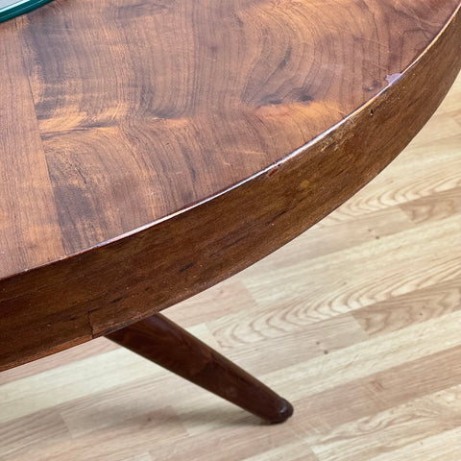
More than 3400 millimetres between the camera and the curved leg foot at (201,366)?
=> No
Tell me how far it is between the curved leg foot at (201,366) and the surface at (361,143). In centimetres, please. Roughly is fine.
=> 57 centimetres
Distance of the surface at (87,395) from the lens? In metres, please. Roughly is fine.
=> 1.70 metres
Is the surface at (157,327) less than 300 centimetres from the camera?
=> Yes
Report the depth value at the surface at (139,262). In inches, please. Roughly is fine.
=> 38 inches
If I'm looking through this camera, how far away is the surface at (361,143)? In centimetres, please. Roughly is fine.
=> 103 centimetres
